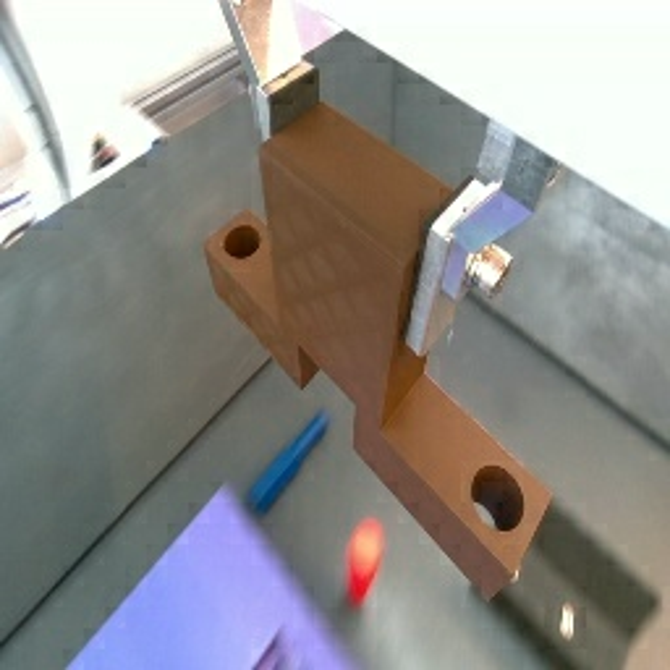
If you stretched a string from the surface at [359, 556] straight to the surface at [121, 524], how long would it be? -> 247 mm.
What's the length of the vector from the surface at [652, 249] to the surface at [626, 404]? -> 127 mm.
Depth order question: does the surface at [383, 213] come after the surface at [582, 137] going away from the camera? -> Yes.
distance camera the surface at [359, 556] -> 283 mm.
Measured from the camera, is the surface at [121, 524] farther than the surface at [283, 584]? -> Yes.
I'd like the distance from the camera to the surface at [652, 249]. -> 433 mm.
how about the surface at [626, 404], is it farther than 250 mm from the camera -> Yes.
